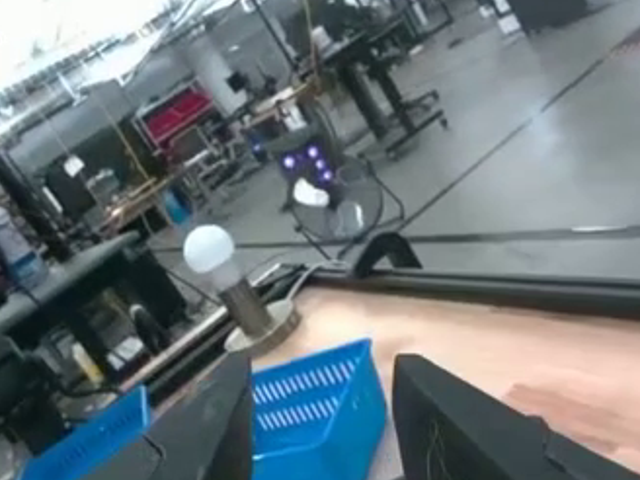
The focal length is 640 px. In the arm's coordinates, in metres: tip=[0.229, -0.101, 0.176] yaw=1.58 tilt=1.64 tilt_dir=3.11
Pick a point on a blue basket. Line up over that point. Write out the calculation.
Blue basket: pixel (301, 397)
Spot straight below the gripper: below the image
Gap right in the image ≈ -0.075 m
Gap up in the image ≈ 0.357 m
Image right, in the arm's axes = (cos(yaw), sin(yaw)) = (cos(1.58), sin(1.58)) = (-0.009, 1.000)
Image up, in the arm's axes = (-sin(yaw), cos(yaw)) = (-1.000, -0.009)
Move = gap right * image right + gap up * image up = -0.075 * (-0.009, 1.000) + 0.357 * (-1.000, -0.009) = (-0.356, -0.078) m
New position = tip + move = (0.229, -0.101) + (-0.356, -0.078) = (-0.127, -0.179) m
Distance to move = sqrt((-0.356)^2 + (-0.078)^2) = 0.364 m
Lined up to begin with (within 0.02 m)? 0.364 >= 0.02, so no
